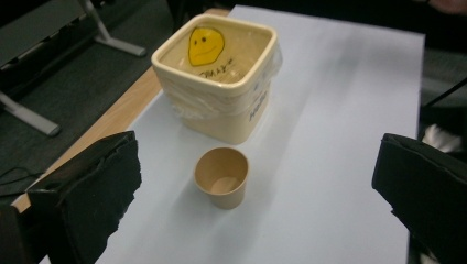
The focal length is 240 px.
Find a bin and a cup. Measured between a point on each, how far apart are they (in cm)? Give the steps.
Bin: pixel (225, 117), depth ≈ 36.4 cm
Cup: pixel (220, 177), depth ≈ 39.3 cm
Difference across the image ≈ 9.8 cm
Depth difference = 39.3 − 36.4 = 2.9 cm
Straight-line distance = √(difference across the image² + depth difference²) = √(9.8² + 2.9²) = 10.2 cm
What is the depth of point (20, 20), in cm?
136.9
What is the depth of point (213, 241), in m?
0.340
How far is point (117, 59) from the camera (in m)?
1.736
